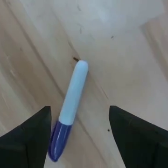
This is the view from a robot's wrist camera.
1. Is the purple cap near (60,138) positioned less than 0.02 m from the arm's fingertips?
no
